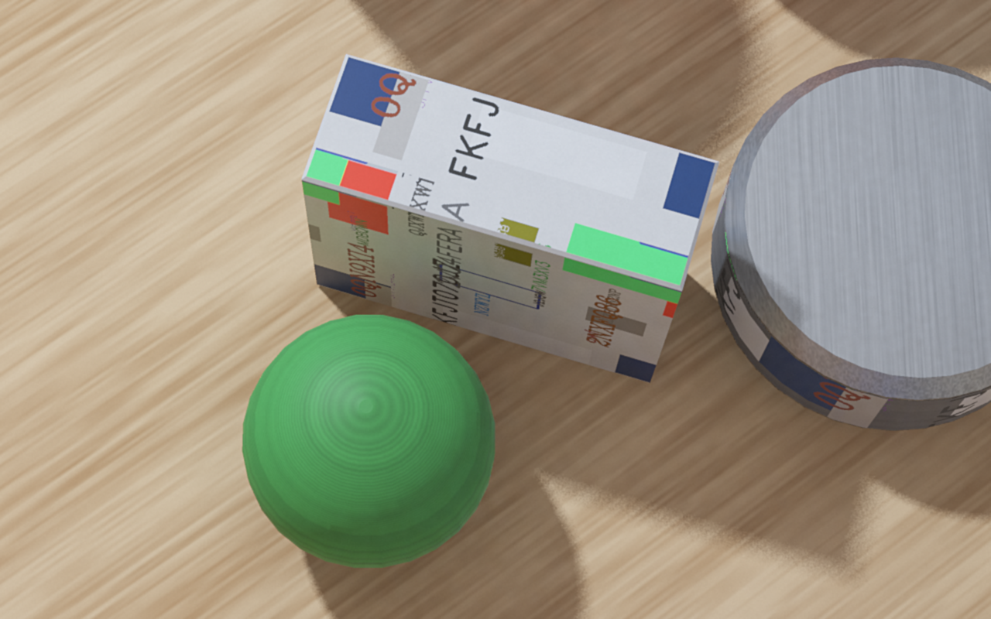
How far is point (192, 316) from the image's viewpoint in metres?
0.523

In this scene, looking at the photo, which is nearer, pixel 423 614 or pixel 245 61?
pixel 423 614

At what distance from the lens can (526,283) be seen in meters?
0.480

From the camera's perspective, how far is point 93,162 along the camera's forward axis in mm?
535

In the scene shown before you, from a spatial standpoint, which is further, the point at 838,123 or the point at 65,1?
the point at 65,1

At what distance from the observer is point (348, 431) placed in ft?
1.502

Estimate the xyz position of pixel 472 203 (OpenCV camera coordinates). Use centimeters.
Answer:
(-0.5, -2.2, 46.0)

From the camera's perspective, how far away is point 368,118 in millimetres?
465

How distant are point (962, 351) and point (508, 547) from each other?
0.374 feet

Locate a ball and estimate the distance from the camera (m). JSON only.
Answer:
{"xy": [368, 441], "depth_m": 0.457}

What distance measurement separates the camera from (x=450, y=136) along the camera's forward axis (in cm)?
46.5

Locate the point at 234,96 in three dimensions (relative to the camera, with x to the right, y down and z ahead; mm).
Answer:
(-65, -53, 542)

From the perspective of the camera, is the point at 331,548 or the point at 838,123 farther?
the point at 838,123

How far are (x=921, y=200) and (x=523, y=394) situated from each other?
0.104 meters

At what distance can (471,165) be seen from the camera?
463 millimetres

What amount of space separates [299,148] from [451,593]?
11.8 centimetres

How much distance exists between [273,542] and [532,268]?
0.095 m

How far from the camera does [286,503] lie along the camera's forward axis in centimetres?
46.6
